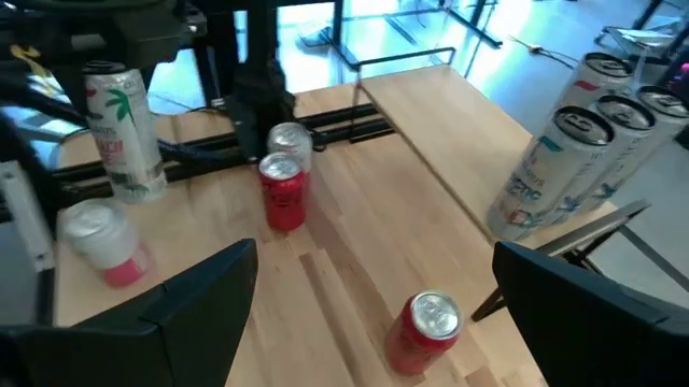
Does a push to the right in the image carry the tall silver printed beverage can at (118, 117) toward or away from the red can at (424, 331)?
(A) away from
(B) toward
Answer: (B)
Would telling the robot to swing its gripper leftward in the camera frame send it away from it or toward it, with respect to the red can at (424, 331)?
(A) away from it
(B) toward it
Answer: (A)
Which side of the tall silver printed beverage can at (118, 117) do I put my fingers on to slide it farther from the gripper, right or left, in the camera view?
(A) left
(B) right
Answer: (B)
